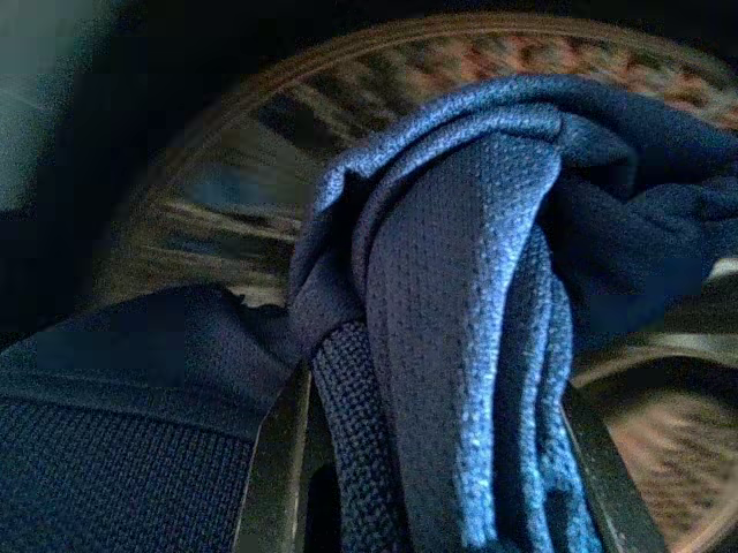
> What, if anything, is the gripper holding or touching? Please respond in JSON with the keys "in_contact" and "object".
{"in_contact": true, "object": "fabric"}
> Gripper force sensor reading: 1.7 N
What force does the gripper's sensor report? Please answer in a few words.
1.7 N
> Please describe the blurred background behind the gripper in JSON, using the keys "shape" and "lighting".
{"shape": "rounded, with a curved rim", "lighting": "dim"}
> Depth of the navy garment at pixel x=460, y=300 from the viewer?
Its depth is about 6.6 centimeters.
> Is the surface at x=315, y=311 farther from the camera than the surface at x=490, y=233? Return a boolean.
true
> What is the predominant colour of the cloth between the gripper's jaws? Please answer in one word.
Blue
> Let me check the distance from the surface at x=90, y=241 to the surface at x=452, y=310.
Around 16.9 centimeters, point to point.
